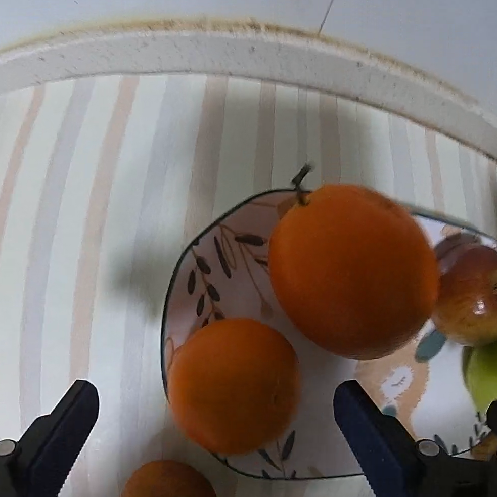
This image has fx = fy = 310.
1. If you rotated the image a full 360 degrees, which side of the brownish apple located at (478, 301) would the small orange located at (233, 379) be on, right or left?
Left
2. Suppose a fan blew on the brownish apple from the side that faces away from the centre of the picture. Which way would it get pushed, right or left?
Left
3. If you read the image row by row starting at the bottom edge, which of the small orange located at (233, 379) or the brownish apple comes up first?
The small orange
